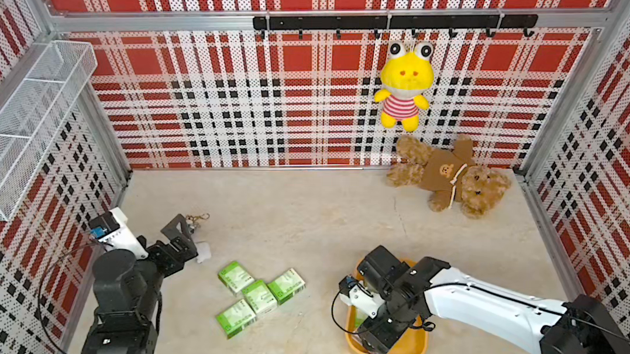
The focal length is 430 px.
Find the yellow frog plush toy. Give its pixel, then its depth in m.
(402, 99), 0.999 m
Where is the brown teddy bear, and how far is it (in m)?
(452, 177), 1.112 m
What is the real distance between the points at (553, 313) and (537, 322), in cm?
2.2
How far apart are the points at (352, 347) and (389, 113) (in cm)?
55.1
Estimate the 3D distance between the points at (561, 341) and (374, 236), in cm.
66.1
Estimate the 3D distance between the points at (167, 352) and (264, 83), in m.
0.668
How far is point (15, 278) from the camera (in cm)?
82.8
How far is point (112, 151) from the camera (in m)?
1.171
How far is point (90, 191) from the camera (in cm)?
111.8
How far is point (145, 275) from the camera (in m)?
0.654
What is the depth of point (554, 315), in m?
0.490
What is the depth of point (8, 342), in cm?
80.5
